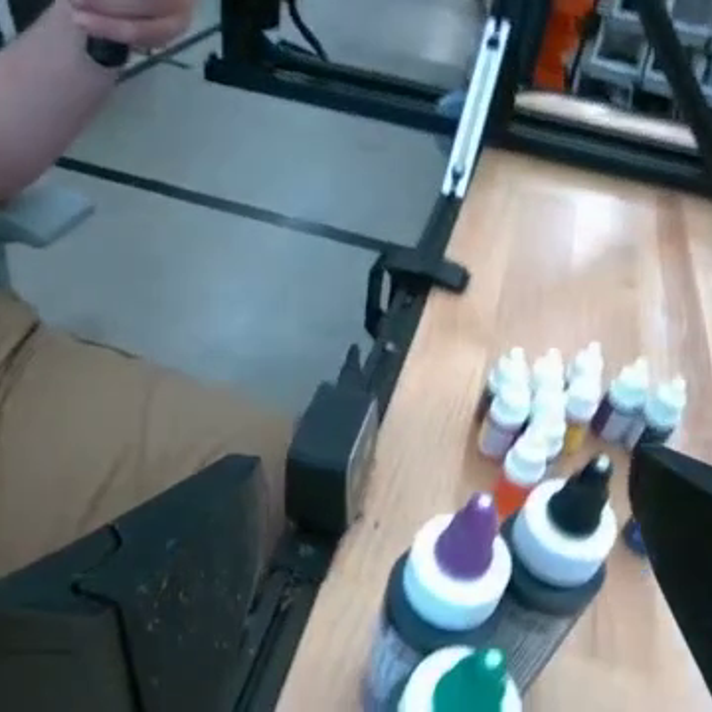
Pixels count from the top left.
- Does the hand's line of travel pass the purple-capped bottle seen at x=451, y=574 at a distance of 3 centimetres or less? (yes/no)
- No.
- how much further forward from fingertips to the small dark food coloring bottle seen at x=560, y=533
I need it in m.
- 0.056 metres in the pointing direction.
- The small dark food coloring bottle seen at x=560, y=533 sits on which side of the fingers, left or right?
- Right, no doubt.
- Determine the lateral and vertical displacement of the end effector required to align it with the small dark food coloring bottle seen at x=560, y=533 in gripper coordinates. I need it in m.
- The gripper should go 0.037 metres to the right and 0.054 metres down.
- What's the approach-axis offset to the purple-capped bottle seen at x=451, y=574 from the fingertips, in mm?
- 39 millimetres.
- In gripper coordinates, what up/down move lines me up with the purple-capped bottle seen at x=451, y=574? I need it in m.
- For the arm to point straight at the purple-capped bottle seen at x=451, y=574, its up/down shift in the gripper's frame is 0.054 metres down.
